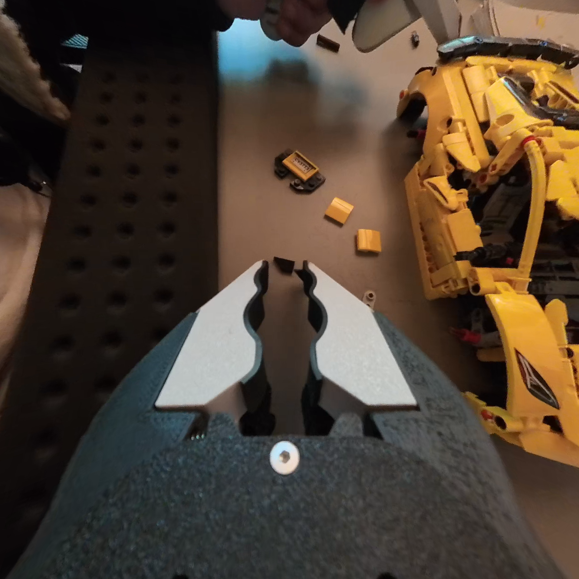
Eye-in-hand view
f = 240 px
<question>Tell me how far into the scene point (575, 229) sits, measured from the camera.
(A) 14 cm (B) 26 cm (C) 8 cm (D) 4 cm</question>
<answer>A</answer>
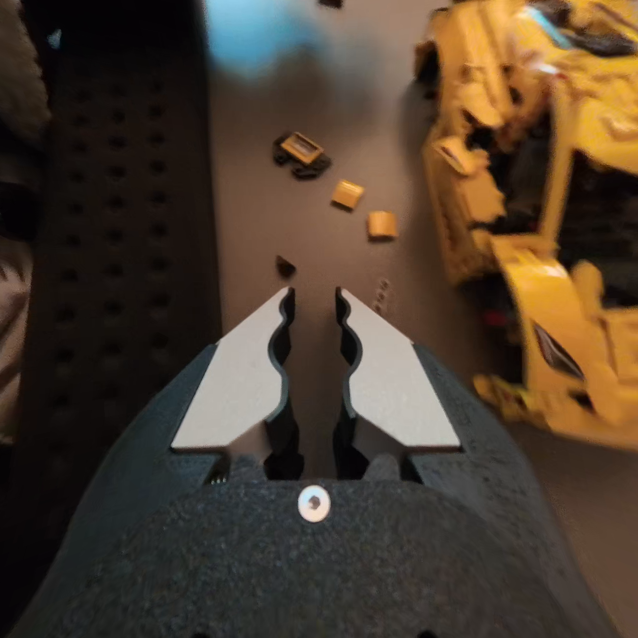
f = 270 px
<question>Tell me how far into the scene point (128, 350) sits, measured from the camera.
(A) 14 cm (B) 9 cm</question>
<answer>A</answer>
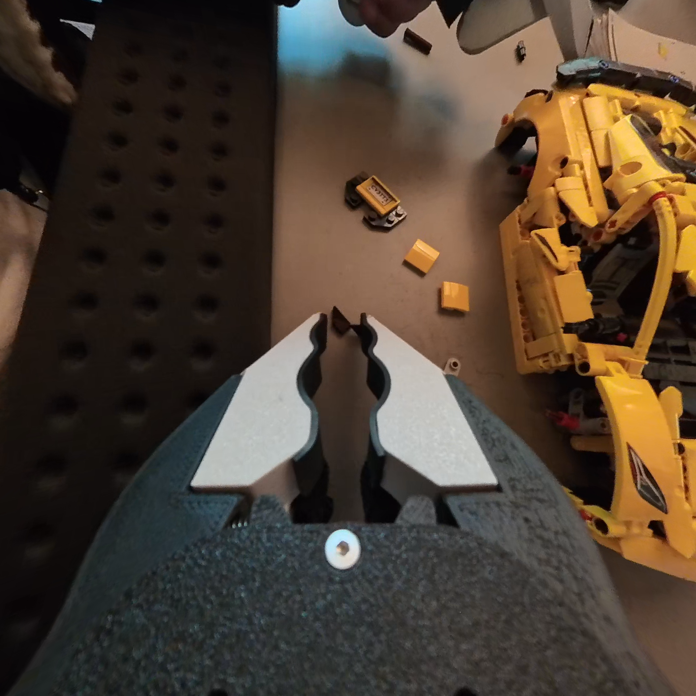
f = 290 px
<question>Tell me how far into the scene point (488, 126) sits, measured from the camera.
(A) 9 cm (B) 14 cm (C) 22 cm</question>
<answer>C</answer>
